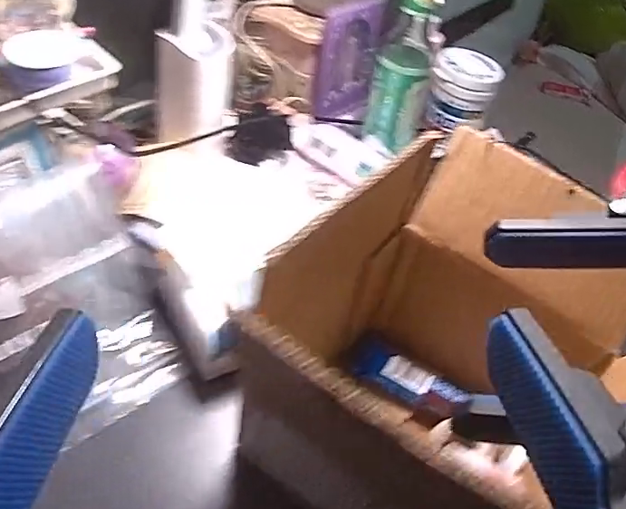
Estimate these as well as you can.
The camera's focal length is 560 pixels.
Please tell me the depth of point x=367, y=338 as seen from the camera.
39.0 cm.
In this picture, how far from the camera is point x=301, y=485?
29.1 cm.
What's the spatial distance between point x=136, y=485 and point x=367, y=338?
18.6 cm.
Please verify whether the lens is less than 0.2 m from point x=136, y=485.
Nope.
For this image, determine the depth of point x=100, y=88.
33.1 cm.
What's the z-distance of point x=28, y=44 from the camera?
30.0 cm.
